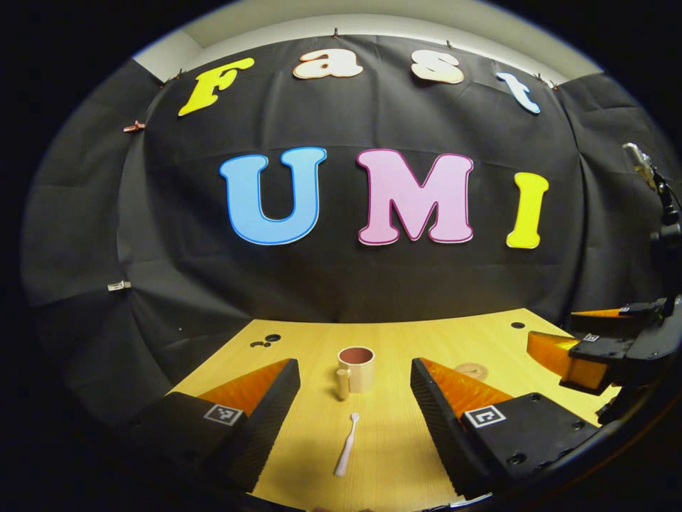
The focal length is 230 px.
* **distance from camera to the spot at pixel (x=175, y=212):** 63 centimeters
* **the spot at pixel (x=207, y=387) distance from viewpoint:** 38 centimeters
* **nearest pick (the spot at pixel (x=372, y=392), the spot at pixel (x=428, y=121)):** the spot at pixel (x=372, y=392)
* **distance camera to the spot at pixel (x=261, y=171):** 60 centimeters
